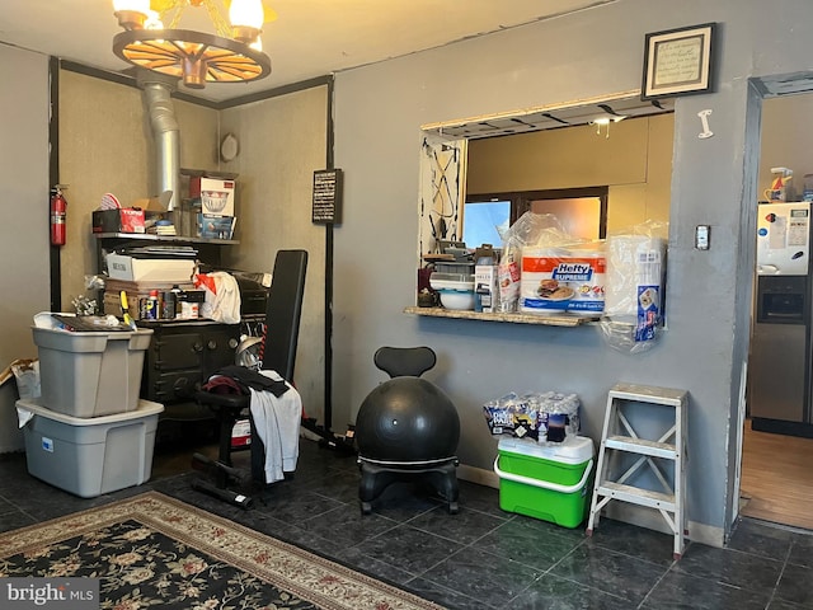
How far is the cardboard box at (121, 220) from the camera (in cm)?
413.9
